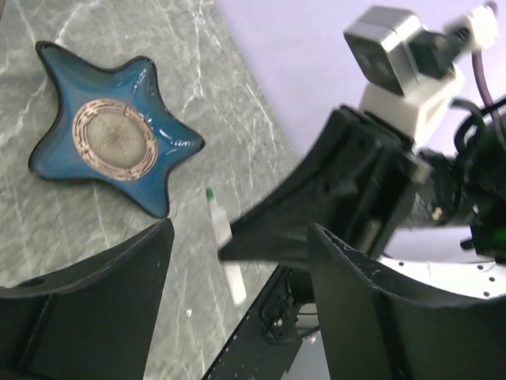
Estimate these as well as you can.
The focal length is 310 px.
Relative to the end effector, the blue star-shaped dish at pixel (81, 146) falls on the left.
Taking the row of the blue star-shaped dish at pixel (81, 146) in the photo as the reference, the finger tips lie below it.
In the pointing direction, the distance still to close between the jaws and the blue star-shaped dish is 17.6 cm.
